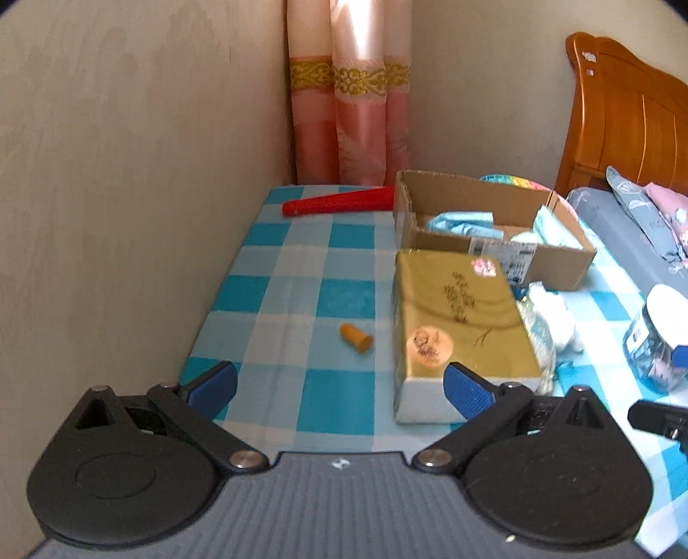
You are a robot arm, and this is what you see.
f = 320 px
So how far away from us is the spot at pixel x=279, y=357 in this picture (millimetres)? 265 mm.
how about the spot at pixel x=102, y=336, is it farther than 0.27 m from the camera No.
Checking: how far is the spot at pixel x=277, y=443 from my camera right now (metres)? 0.207 m.
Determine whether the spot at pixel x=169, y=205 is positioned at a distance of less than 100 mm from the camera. No.
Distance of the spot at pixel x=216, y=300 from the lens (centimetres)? 31.9 cm.
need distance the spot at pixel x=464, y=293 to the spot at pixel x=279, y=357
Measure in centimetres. 15.9 cm.
